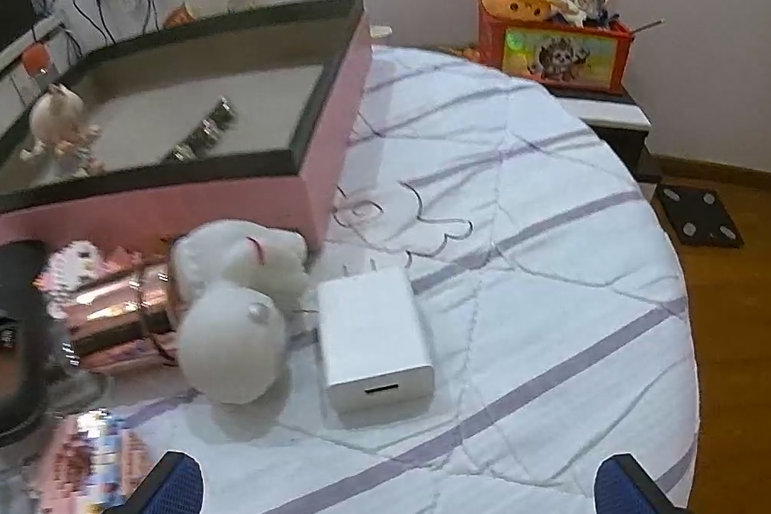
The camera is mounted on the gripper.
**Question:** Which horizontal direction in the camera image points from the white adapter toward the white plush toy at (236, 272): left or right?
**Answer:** left

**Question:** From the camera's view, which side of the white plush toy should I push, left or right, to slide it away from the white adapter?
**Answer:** right

